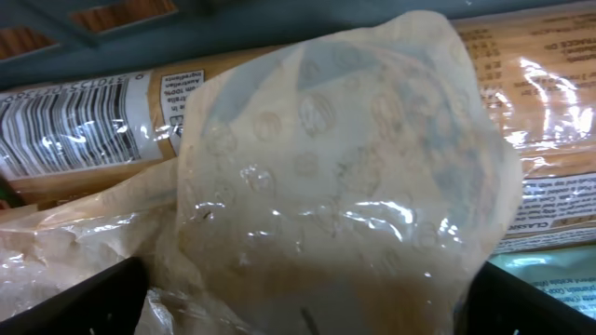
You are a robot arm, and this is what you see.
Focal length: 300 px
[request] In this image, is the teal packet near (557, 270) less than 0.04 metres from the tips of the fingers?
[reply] No
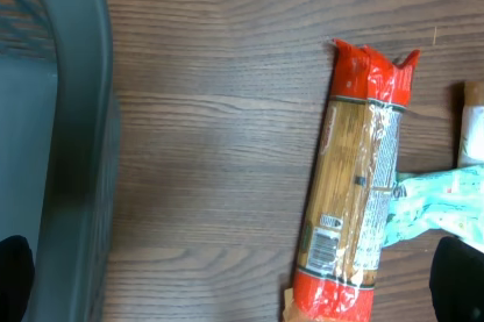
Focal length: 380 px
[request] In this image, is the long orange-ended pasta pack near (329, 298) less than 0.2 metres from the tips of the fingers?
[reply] No
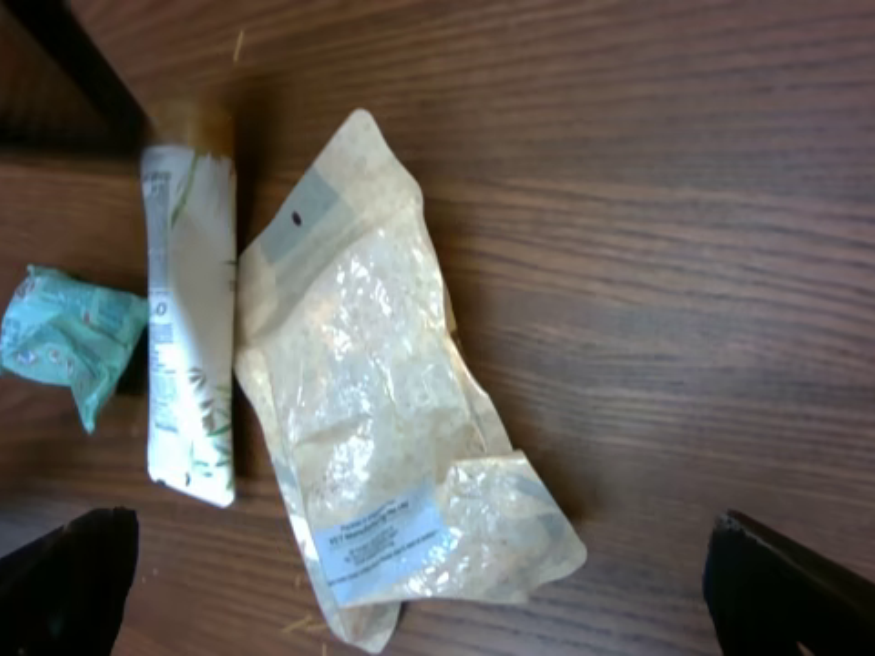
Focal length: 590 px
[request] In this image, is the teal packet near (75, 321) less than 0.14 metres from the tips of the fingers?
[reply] No
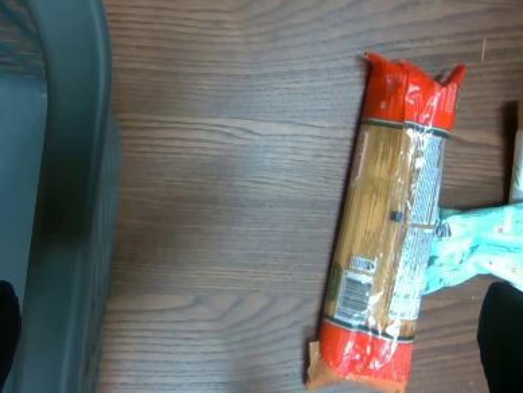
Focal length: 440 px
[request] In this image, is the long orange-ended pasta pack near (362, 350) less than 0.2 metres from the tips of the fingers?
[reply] No
